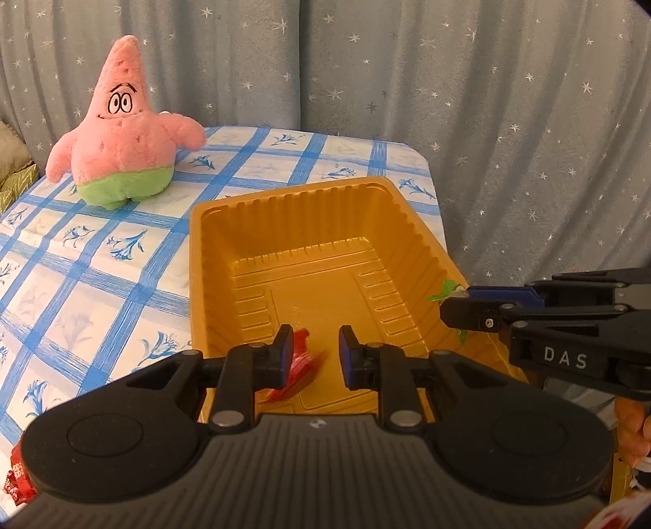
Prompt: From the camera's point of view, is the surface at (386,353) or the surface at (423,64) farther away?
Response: the surface at (423,64)

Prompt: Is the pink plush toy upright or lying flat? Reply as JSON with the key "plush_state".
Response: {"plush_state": "upright"}

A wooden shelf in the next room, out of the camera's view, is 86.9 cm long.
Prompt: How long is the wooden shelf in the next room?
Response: The wooden shelf is 86.9 cm long.

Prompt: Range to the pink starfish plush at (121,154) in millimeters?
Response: 313 mm

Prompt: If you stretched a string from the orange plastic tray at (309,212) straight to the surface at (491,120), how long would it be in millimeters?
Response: 532 mm

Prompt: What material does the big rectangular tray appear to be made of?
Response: Plastic

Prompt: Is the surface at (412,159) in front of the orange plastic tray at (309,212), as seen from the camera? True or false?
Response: false

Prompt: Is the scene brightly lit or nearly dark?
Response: Brightly lit

